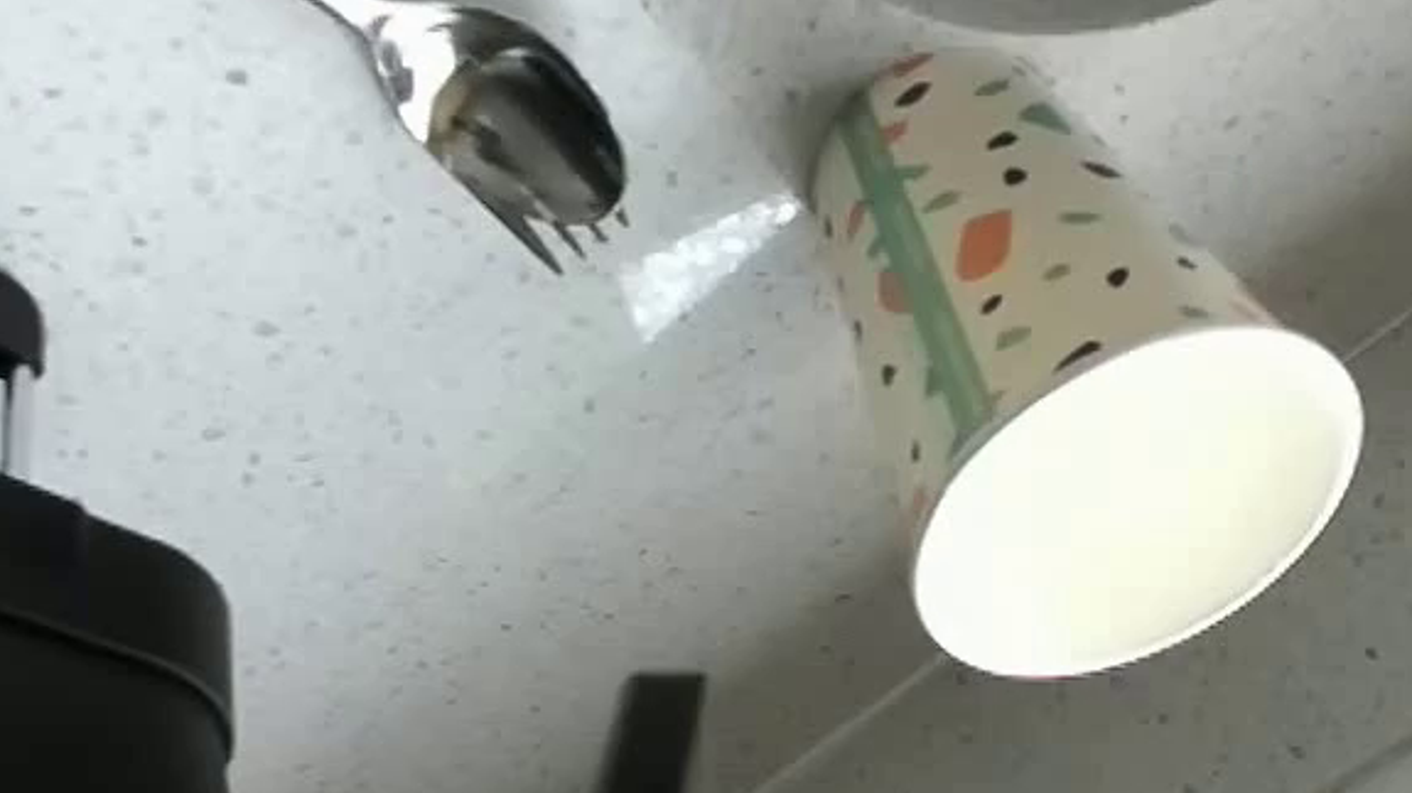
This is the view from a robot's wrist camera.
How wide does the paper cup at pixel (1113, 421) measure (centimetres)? 7.0 centimetres
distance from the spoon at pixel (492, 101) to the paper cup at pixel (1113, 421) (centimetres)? 12.7 centimetres
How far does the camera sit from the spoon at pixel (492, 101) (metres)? 0.329 metres
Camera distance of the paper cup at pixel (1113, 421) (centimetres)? 31.2 centimetres
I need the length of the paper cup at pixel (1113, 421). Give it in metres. 0.122 metres
